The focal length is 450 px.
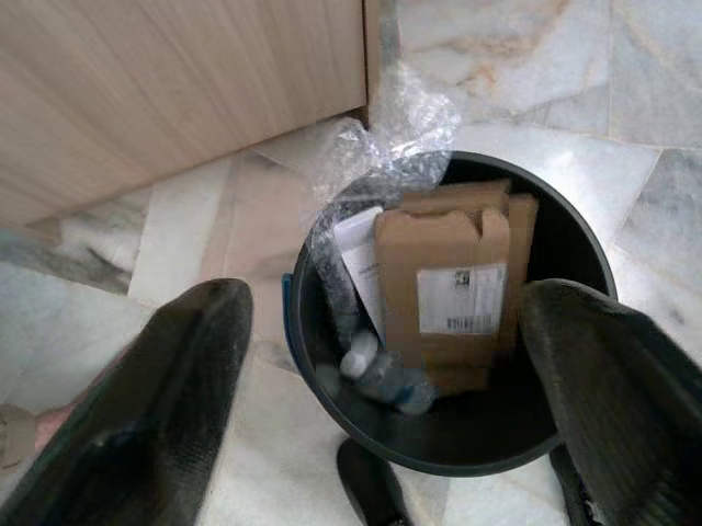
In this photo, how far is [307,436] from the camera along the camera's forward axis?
25.58 inches

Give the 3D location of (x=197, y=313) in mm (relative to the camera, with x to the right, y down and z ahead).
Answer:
(-26, 9, 75)

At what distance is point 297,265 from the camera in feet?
1.439

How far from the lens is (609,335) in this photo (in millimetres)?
70

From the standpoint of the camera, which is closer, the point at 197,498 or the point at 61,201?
the point at 197,498

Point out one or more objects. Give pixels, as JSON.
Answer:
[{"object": "clear plastic bottle", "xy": [380, 373]}]

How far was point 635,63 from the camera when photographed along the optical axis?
78.1 cm

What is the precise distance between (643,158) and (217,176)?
713mm

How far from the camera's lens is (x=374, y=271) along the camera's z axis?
48.5cm

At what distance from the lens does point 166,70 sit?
0.479m

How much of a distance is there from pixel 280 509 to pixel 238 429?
12.6 cm

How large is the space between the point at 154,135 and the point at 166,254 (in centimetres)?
23.1

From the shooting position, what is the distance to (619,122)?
0.754 meters

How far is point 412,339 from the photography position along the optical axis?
534mm

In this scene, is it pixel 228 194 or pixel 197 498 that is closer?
pixel 197 498

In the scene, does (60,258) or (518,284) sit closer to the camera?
(518,284)

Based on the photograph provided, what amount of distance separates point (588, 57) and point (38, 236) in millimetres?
973

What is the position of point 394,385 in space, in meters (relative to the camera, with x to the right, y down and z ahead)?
(0.049, 0.150, 0.537)
